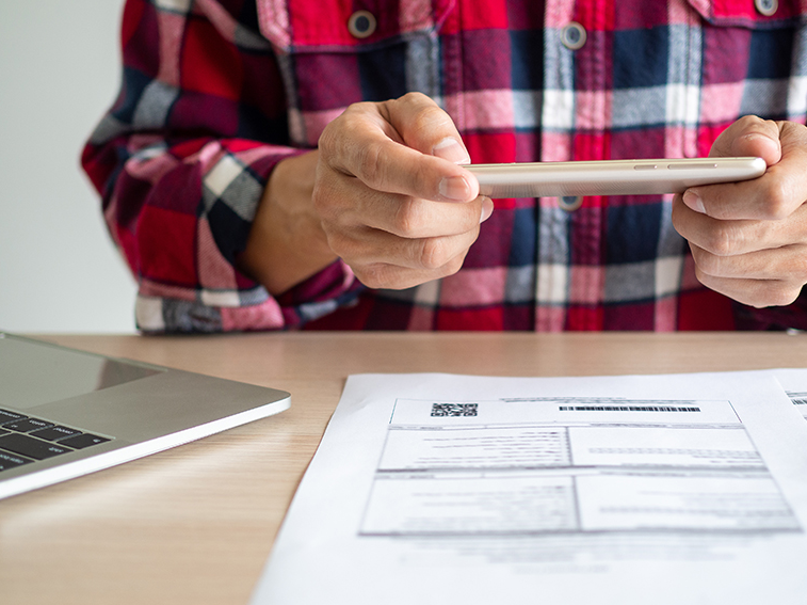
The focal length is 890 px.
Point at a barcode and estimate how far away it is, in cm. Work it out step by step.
Pixel: (626, 409)
Opposite edges: (558, 408), (698, 409)
Size in the image = sqrt((698 - 558)^2 + (409 - 408)^2) = 140 px
Real size ≈ 7.0 cm
Depth = focal length * real size / size in the image = 890 * 7.0 / 140 = 44.5 cm
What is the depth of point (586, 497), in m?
0.355
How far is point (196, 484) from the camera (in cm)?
38.5
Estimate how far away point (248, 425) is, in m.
0.443
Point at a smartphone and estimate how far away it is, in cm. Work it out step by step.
Pixel: (610, 176)
Opposite edges: (465, 168), (765, 168)
Size in the image = 765 - 465 = 300 px
Real size ≈ 14.1 cm
Depth = focal length * real size / size in the image = 890 * 14.1 / 300 = 41.8 cm
